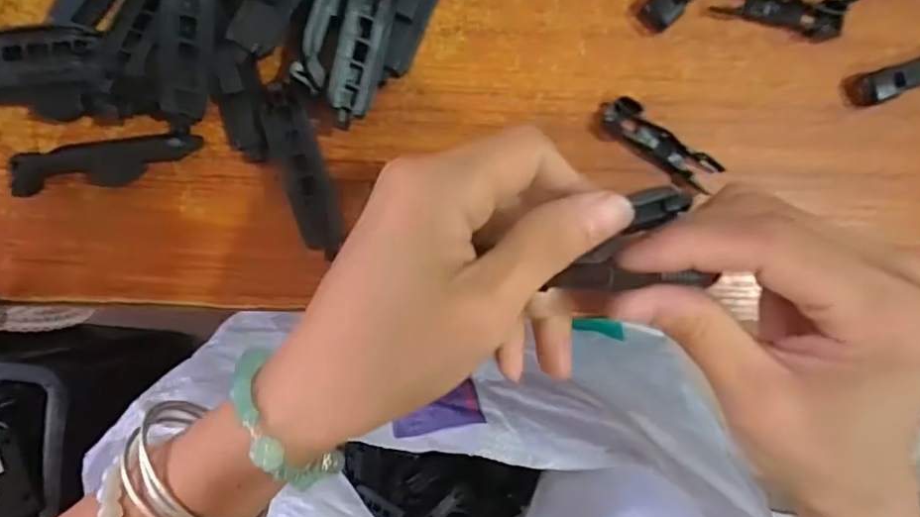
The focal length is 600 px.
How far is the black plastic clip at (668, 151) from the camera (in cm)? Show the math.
Edge pixels: (599, 108), (710, 191)
Actual size ≈ 5.9 cm
Apparent size = sqrt((710 - 599)^2 + (191 - 108)^2) = 139 px
Depth = focal length * actual size / apparent size = 600 * 5.9 / 139 = 25.5 cm
